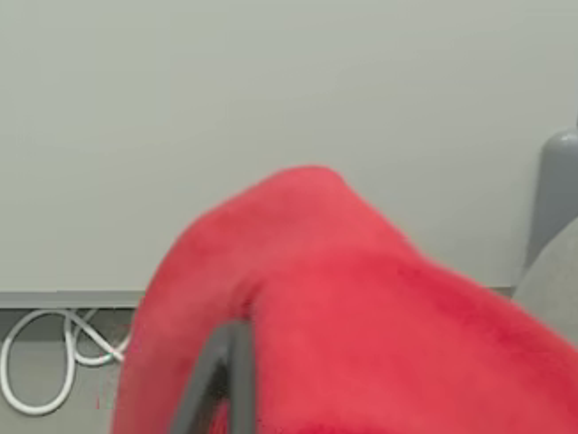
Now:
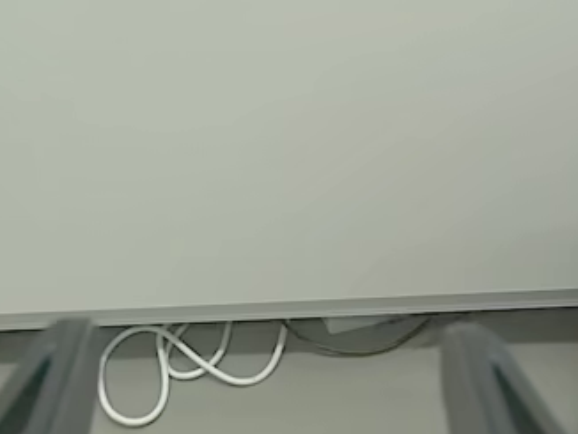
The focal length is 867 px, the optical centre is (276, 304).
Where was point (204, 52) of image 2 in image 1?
[110, 29]
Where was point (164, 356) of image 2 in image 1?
[71, 341]
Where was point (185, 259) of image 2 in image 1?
[91, 243]
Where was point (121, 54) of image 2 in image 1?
[21, 27]
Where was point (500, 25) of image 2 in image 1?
[419, 17]
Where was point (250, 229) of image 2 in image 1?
[159, 215]
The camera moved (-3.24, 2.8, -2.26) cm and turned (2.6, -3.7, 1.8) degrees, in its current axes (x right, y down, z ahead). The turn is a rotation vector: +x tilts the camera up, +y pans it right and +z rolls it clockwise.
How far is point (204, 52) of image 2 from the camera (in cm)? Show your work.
Same point in image 1: (110, 29)
Lens distortion: small
With the camera's turn undone = (110, 29) rotated by (-2.6, 3.7, -1.8) degrees = (161, 79)
Disparity in x = 161 - 204 = -43 px
Pixels from centre = 161 - 276 = -115 px
Depth = (focal length × move right - pixels from centre × move ahead) / disparity = (867 × (-3.24) - (-115) × (-2.26)) / (-43) = (-2809.08 - 259.9) / (-43) = -3068.98 / (-43) = 71.4 cm
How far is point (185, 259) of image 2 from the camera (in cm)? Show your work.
Same point in image 1: (91, 243)
Lens distortion: small
With the camera's turn undone = (91, 243) rotated by (-2.6, 3.7, -1.8) degrees = (148, 288)
Disparity in x = 148 - 185 = -37 px
Pixels from centre = 148 - 276 = -128 px
Depth = (focal length × move right - pixels from centre × move ahead) / disparity = (867 × (-3.24) - (-128) × (-2.26)) / (-37) = (-2809.08 - 289.28) / (-37) = -3098.36 / (-37) = 83.7 cm
